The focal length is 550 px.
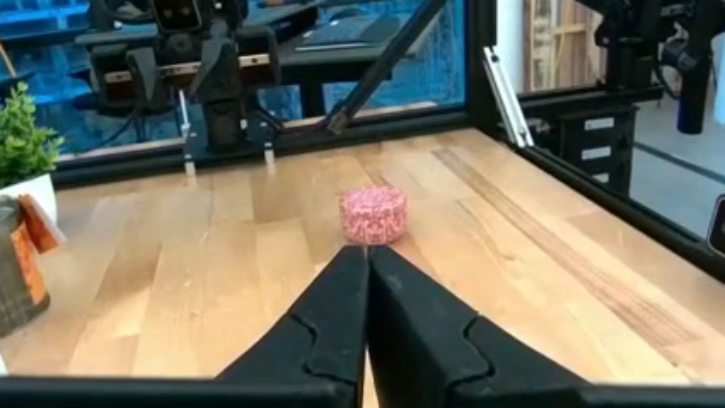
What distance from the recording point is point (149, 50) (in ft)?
1.744

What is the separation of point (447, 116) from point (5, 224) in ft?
1.978

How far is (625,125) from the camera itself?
867 mm

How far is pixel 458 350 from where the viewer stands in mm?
67

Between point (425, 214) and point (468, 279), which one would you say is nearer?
point (468, 279)

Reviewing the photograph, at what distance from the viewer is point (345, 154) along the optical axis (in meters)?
0.763

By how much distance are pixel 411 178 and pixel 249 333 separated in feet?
1.042

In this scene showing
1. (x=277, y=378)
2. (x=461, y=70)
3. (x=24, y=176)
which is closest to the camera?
(x=277, y=378)

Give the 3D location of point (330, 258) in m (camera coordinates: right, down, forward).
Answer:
(-0.031, 0.049, 0.503)

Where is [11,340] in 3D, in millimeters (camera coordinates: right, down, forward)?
(-277, 108, 415)

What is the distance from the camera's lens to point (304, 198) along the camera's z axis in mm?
631

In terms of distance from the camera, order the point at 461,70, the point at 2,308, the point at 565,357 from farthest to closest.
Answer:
1. the point at 461,70
2. the point at 2,308
3. the point at 565,357

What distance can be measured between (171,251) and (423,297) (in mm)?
493

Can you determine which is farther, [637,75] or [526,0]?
[526,0]

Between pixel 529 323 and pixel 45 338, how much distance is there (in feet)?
1.198

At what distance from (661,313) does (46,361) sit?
0.438m

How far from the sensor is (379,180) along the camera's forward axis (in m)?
0.665

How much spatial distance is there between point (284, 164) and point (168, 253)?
25.2 centimetres

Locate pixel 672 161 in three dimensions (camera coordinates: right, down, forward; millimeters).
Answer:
(1599, -227, 3001)

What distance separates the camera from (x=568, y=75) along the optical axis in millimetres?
3793

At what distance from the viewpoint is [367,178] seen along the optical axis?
674 millimetres

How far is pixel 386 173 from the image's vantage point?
27.08 inches

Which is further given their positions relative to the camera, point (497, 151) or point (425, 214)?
point (497, 151)
